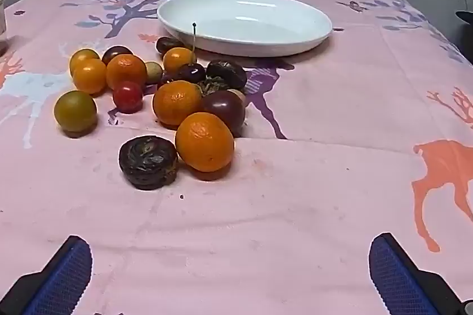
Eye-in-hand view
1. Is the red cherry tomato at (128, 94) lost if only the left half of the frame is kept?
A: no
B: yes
A
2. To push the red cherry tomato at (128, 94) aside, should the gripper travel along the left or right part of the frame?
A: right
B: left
B
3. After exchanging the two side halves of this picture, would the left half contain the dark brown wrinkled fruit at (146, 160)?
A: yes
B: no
B
